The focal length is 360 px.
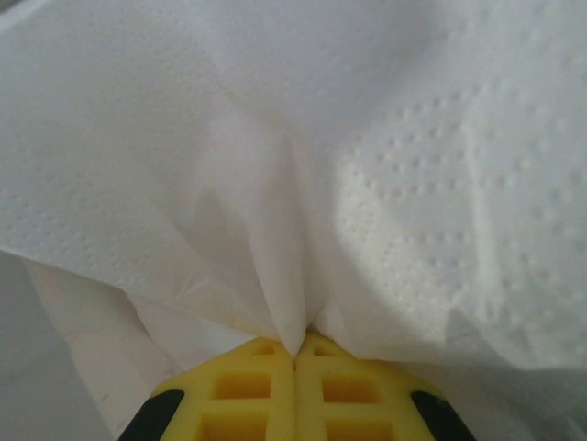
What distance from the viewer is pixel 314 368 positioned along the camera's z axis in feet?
0.23

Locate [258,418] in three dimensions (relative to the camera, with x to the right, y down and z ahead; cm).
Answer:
(-0.5, 3.2, 5.8)

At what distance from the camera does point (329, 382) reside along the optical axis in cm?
7.0

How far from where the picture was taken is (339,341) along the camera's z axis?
81mm

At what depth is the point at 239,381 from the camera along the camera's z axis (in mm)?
71

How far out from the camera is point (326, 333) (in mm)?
84

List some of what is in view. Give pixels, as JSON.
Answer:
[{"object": "white paper napkin", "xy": [303, 156]}]

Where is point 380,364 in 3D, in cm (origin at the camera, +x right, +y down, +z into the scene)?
(1.8, 2.9, 7.3)

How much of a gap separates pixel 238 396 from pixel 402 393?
0.03m

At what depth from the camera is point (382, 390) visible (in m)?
0.06

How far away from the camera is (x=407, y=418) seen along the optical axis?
2.20 inches

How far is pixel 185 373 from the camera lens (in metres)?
0.07

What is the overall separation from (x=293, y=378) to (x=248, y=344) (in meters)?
0.02

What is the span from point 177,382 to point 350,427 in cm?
3.2
